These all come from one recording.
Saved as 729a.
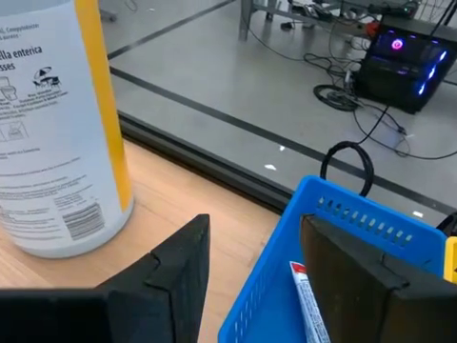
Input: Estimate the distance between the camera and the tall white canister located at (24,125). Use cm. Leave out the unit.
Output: 15.3
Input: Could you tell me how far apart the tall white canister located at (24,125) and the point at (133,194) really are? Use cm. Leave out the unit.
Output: 14.5
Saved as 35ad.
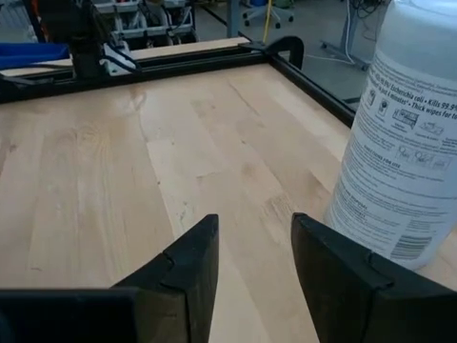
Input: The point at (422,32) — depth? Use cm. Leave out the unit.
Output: 17.3
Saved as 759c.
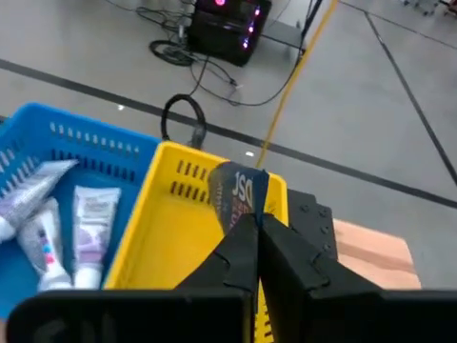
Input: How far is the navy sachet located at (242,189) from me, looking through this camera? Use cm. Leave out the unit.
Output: 12.0
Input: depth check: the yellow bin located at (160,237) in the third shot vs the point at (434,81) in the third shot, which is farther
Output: point at (434,81) in the third shot
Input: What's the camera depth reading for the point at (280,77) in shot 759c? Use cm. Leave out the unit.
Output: 239.6
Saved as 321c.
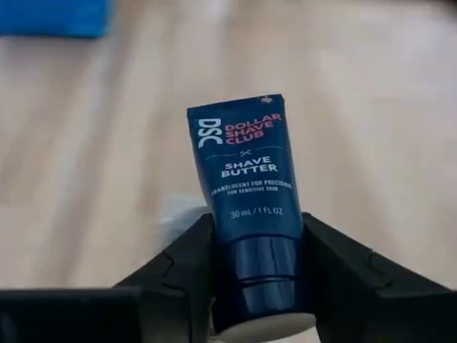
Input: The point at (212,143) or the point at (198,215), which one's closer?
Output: point at (212,143)
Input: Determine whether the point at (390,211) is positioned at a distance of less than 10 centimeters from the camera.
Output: nope
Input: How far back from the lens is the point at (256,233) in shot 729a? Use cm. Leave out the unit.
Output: 29.3
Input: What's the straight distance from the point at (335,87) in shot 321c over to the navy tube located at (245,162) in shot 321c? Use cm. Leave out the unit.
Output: 30.3
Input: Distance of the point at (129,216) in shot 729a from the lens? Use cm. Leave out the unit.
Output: 27.5
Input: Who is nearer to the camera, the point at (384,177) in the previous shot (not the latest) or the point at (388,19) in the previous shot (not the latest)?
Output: point at (384,177) in the previous shot (not the latest)
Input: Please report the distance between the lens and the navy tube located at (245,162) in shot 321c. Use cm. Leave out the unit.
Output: 9.1
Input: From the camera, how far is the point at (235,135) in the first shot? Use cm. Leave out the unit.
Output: 172.5
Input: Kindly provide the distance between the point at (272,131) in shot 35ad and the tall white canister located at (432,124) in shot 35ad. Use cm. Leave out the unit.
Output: 28.3
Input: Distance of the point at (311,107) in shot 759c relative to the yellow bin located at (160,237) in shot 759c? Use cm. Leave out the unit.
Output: 218.7
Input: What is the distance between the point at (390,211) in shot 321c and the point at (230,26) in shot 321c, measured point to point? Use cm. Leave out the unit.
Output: 30.8
